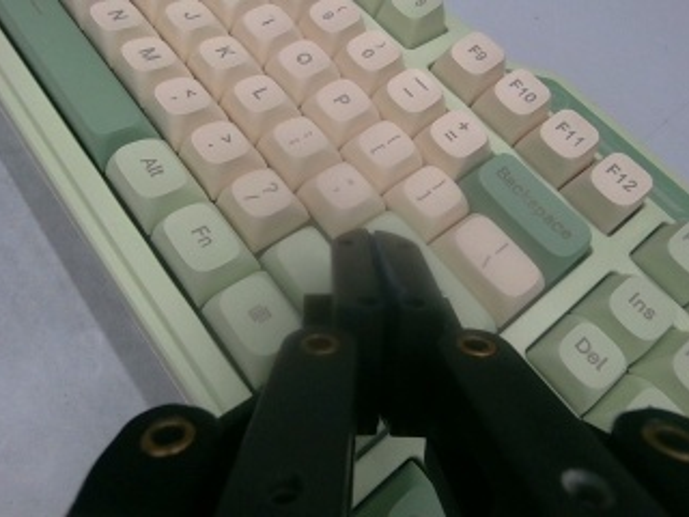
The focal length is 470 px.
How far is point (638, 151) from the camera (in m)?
0.146
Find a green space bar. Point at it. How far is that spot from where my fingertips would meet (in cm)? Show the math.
Where the fingertips would meet: at (367, 285), depth ≈ 11.2 cm
Green space bar: at (97, 108), depth ≈ 12.2 cm
Ahead = object depth − fingertip depth = 12.2 − 11.2 = 1.0 cm
Right of the fingertips ≈ -7.0 cm
Down from the fingertips ≈ -4.6 cm
Distance = √(ahead² + right² + down²) = √(1.0² + (-7.0)² + (-4.6)²) = 8.4 cm
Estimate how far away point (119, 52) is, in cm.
13.3
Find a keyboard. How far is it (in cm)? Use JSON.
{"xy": [244, 128], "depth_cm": 13.0}
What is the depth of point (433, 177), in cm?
12.6
